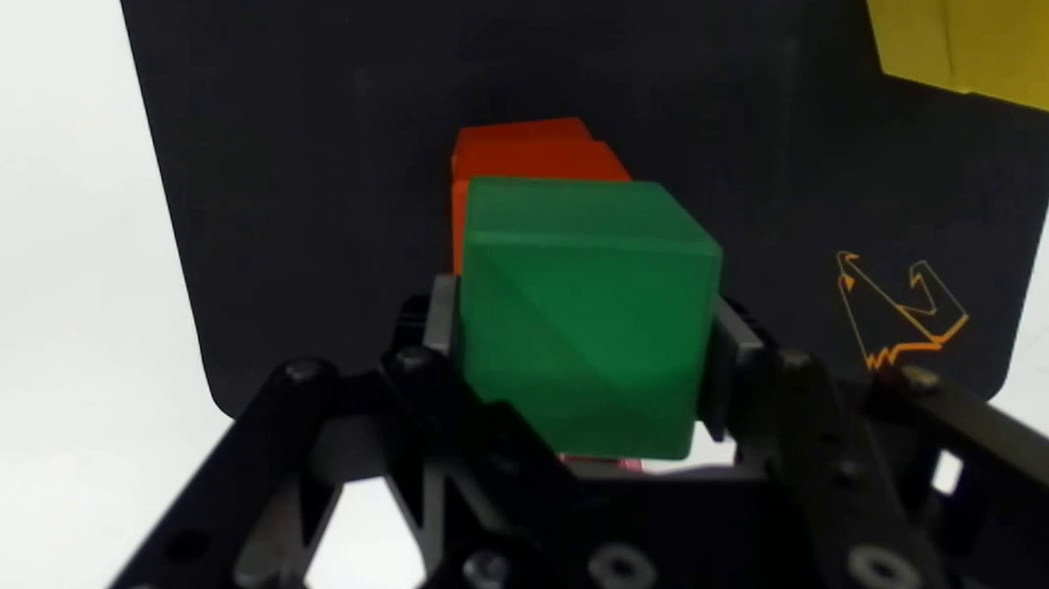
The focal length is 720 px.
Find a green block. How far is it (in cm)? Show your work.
Location: (585, 272)
Opposite edges: (459, 310), (712, 324)
Apparent size = sqrt((712 - 459)^2 + (324 - 310)^2) = 253 px
Physical size: about 5.1 cm
Depth = focal length * physical size / apparent size = 720 * 5.1 / 253 = 14.5 cm
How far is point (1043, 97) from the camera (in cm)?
18.8
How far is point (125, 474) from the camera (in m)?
0.399
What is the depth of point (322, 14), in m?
0.293
